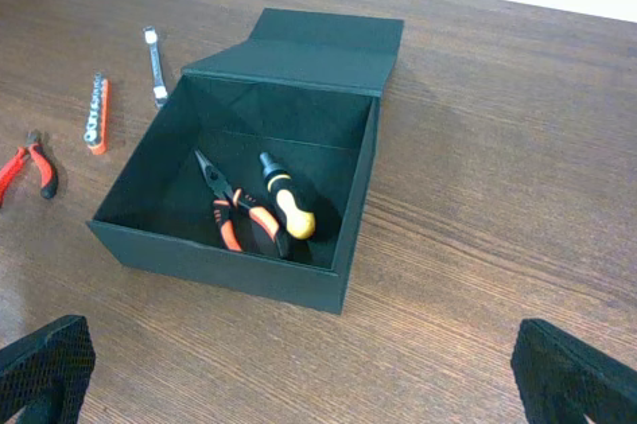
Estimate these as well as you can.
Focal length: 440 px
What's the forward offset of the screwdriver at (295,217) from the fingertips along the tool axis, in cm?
26.7

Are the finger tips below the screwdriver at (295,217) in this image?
yes

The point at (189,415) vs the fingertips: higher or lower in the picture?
lower

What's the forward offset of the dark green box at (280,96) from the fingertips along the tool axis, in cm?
35.3

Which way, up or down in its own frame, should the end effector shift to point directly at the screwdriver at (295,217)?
down

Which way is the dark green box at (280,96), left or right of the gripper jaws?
left

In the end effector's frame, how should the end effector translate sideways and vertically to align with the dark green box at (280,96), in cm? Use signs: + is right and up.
[-2.3, -3.2]

